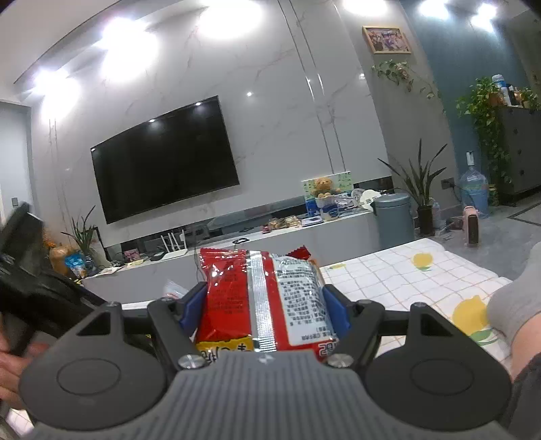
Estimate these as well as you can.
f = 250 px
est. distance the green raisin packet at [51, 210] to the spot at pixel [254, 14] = no green raisin packet in this image
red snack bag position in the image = [257, 294]
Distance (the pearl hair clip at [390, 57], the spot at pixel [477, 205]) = pearl hair clip not visible
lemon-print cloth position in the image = [406, 274]
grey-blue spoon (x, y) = not in this picture
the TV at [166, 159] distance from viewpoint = 1.77 metres
